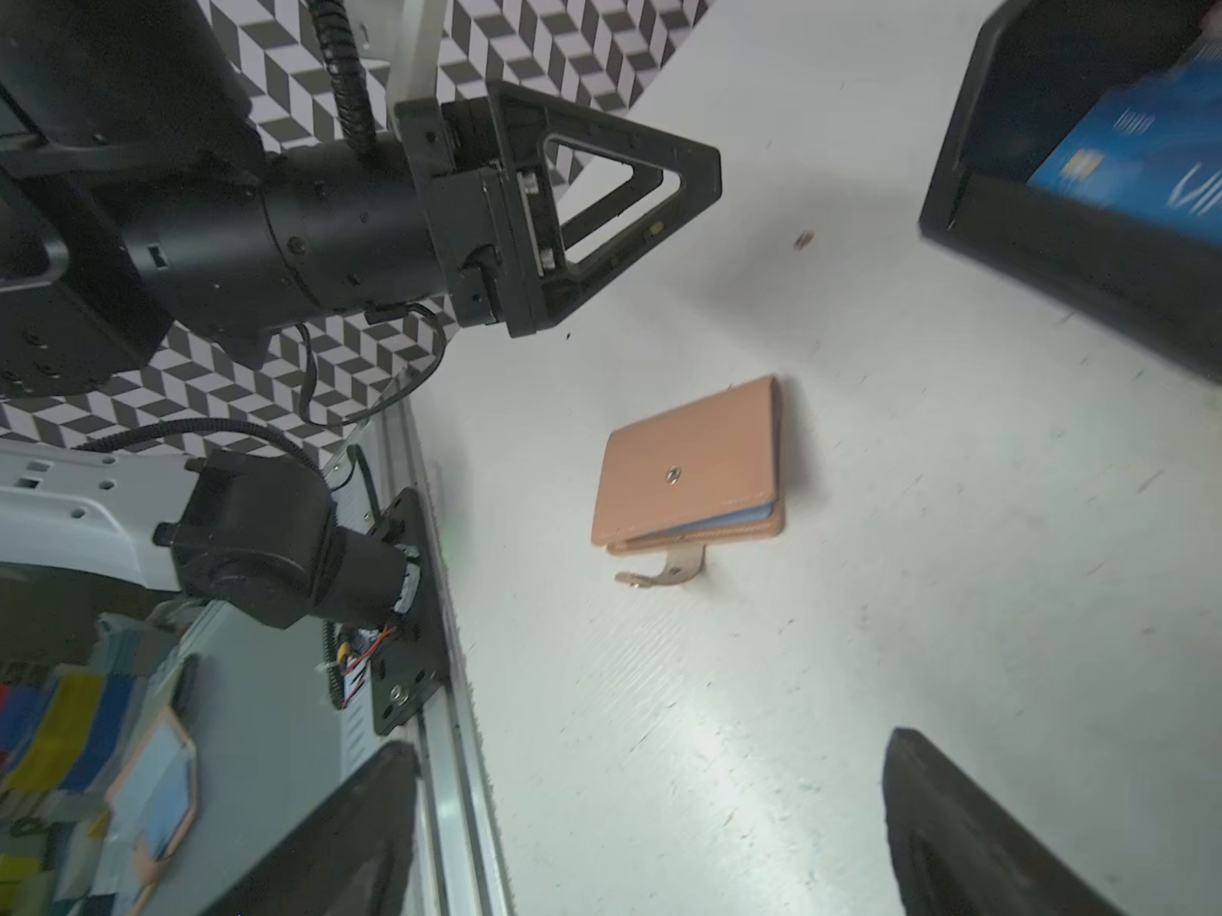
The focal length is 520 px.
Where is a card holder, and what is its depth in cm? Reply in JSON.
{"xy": [690, 485], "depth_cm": 24.7}
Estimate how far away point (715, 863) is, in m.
0.195
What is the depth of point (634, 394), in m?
0.326
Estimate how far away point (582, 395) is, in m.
0.358
